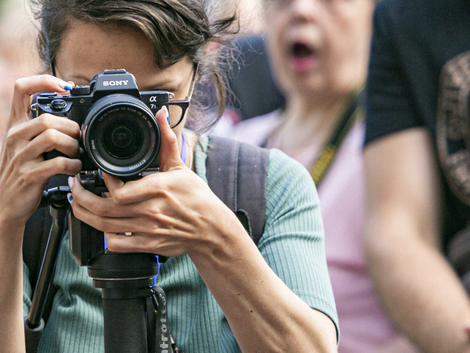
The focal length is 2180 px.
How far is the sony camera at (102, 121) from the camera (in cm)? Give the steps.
Edges: (30, 106), (167, 105)
Real span ≈ 20.5 cm
Apparent span = √((167 - 30)² + (106 - 105)²) = 137 px
Depth = focal length × real span / apparent span = 2180 × 20.5 / 137 = 326.2 cm
